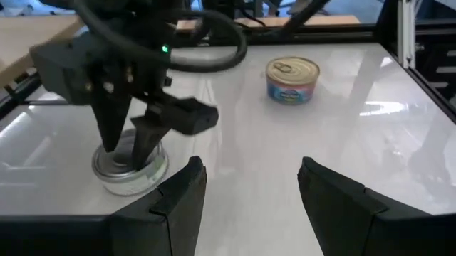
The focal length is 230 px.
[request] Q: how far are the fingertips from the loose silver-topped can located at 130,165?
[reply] I estimate 19.9 cm.
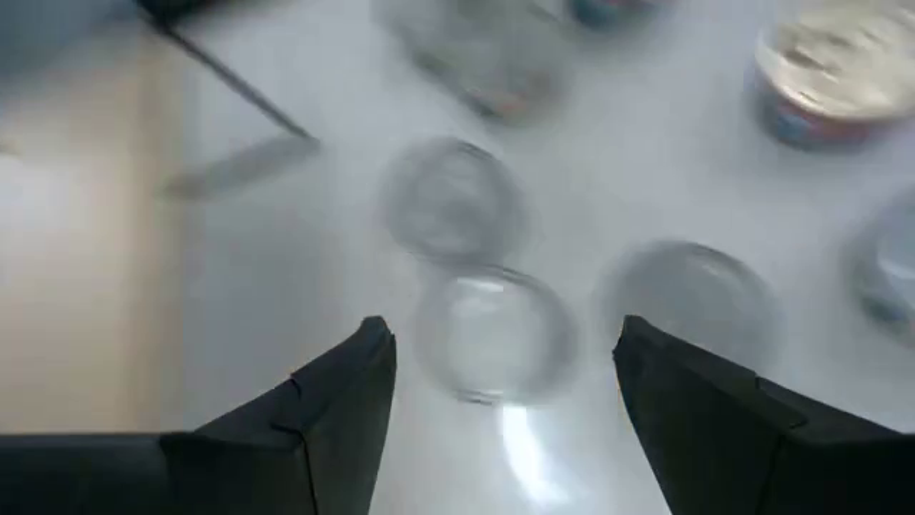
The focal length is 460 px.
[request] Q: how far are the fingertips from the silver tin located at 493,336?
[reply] I estimate 16.9 cm.
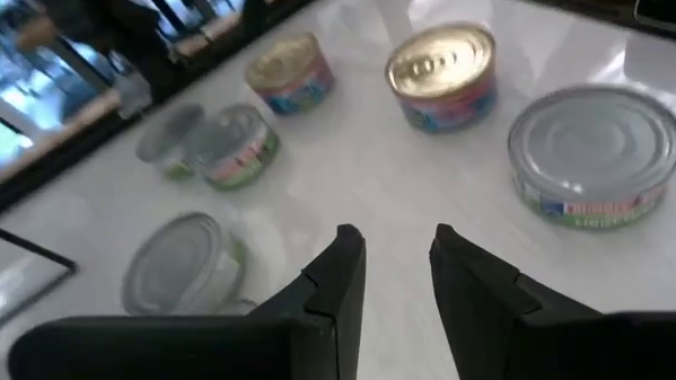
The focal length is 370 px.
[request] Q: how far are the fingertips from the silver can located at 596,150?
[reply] I estimate 15.0 cm.
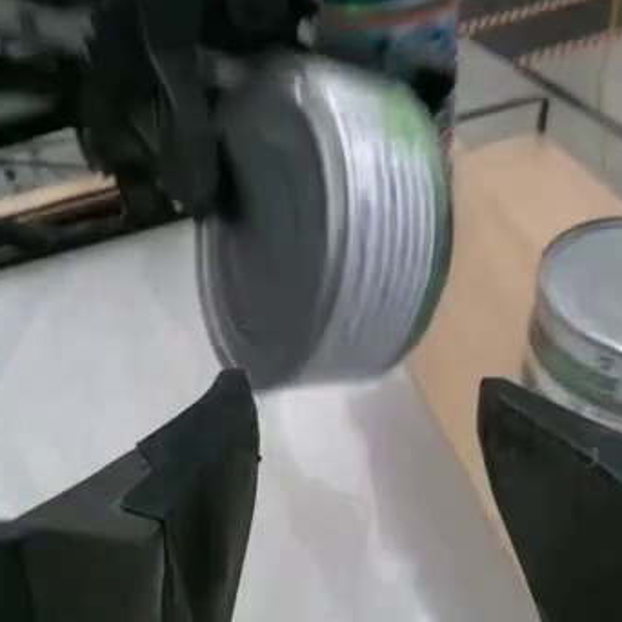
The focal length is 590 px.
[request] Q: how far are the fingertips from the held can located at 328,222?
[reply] I estimate 4.6 cm.
